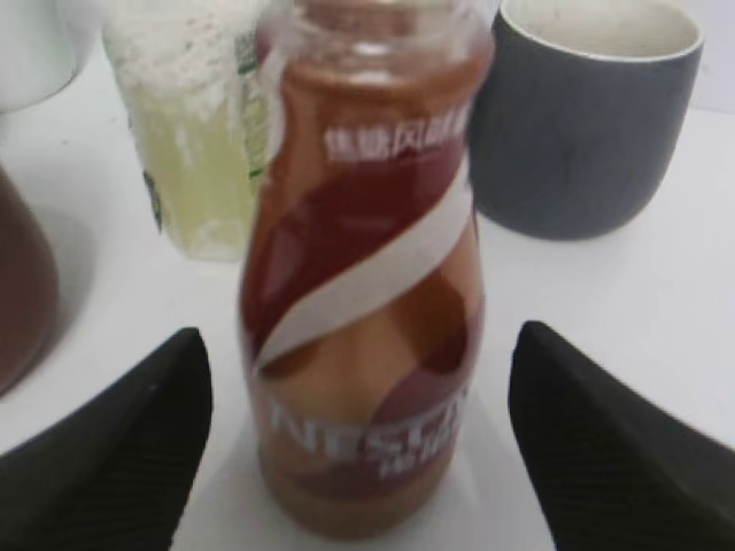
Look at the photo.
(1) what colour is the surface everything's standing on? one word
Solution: white
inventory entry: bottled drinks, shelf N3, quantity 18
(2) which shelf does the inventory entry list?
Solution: shelf N3
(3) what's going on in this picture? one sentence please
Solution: a brown bottle stands on a white surface between two black gripper fingers, with a few other containers around it.
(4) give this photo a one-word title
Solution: drinks
(5) what is distance of the spot at column 319, row 141 to the camera
In inches, please. Roughly is fine.
Solution: roughly 3 in
(6) Depth to the spot at column 35, row 160, please. In inches, please. Roughly is fine.
Solution: roughly 11 in
(7) How much more remote from the camera is the spot at column 234, row 229 than the coffee bottle near column 368, row 277? In inches, please. Roughly is fine.
Solution: roughly 5 in
